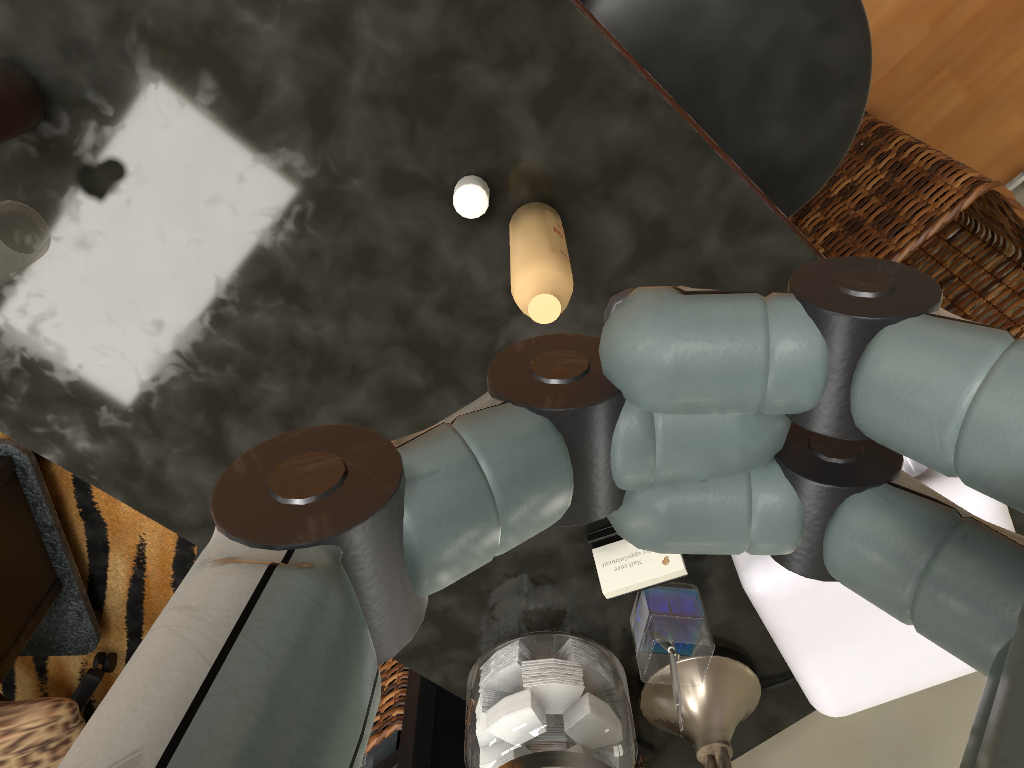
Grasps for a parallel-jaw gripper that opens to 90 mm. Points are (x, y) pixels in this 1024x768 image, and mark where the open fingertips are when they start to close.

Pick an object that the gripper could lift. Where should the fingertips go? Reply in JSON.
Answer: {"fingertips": [[481, 296], [602, 268]]}

